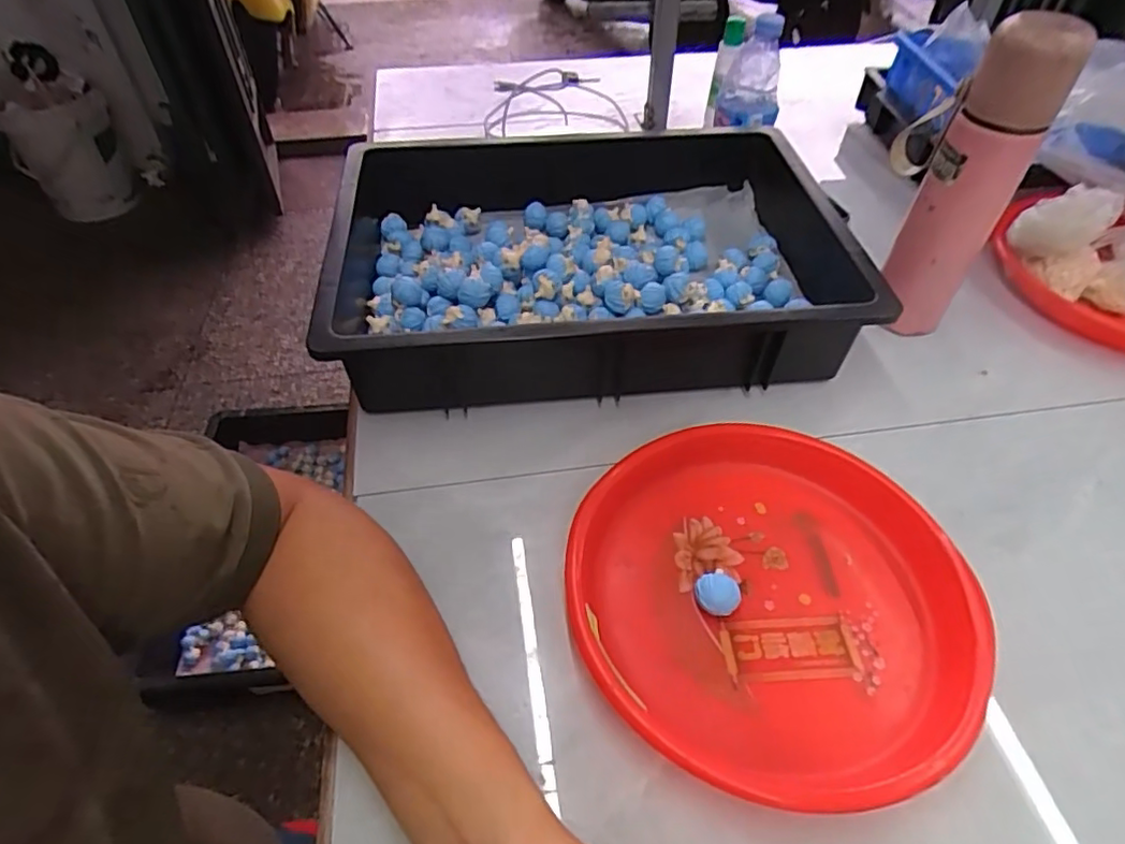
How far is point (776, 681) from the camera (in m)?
0.403
